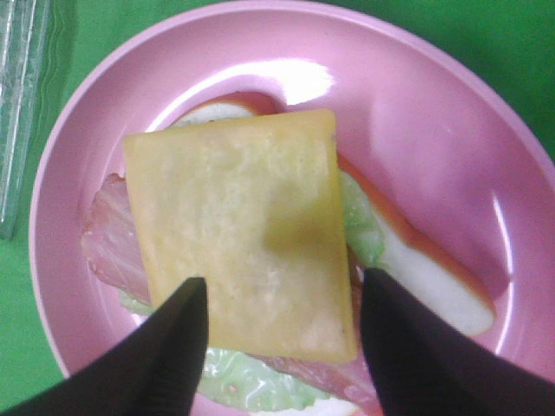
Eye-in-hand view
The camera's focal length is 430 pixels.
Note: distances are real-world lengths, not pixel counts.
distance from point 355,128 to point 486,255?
6.4 cm.
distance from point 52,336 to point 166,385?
13.6 cm.
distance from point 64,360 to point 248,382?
8.4 cm.
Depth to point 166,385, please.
8.2 cm.
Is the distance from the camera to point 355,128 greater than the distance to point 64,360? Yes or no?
No.
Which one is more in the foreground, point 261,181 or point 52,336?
Point 261,181.
